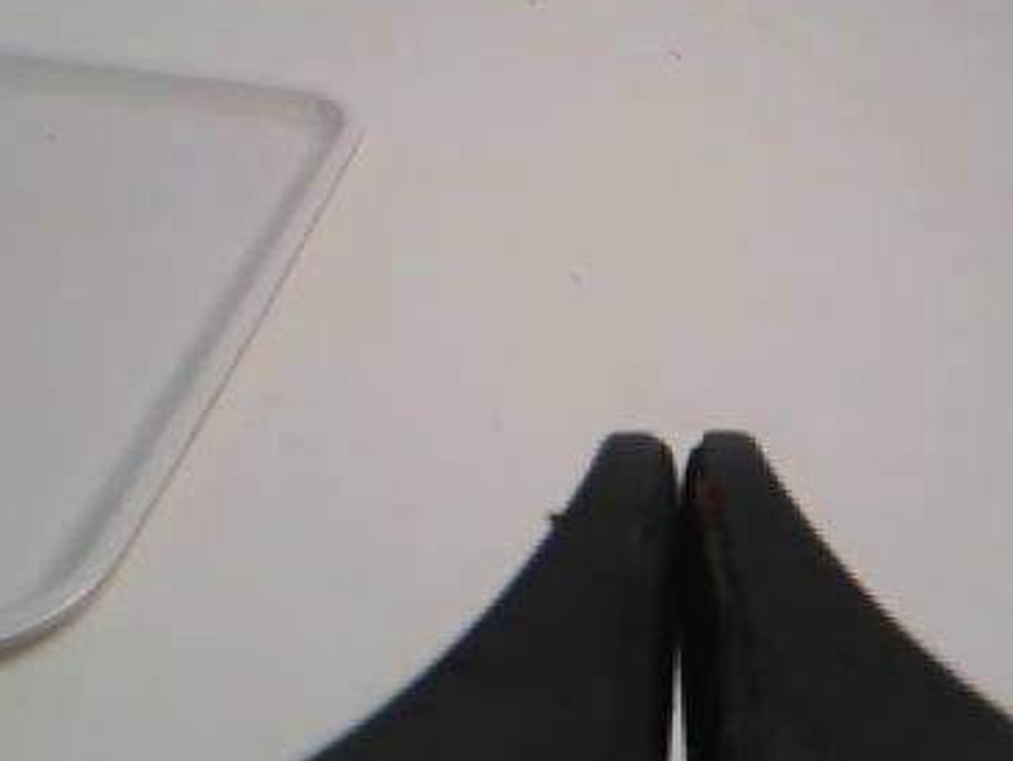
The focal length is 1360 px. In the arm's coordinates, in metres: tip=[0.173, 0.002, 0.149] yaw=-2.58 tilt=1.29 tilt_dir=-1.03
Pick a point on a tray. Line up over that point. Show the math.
Tray: at (23, 308)
Spot straight below the gripper: below the picture
Gap right in the picture: about -0.172 m
Gap up in the picture: about 0.238 m
Picture right, in the arm's axes = (cos(yaw), sin(yaw)) = (cos(-2.58), sin(-2.58)) = (-0.846, -0.533)
Picture up, in the arm's axes = (-sin(yaw), cos(yaw)) = (0.533, -0.846)
Move = gap right * picture right + gap up * picture up = -0.172 * (-0.846, -0.533) + 0.238 * (0.533, -0.846) = (0.272, -0.110) m
Goal = tip + move = (0.173, 0.002) + (0.272, -0.110) = (0.445, -0.108) m
Length of the move = sqrt(0.272^2 + (-0.110)^2) = 0.293 m
Lined up before the move (within 0.02 m)? 0.293 >= 0.02, so no
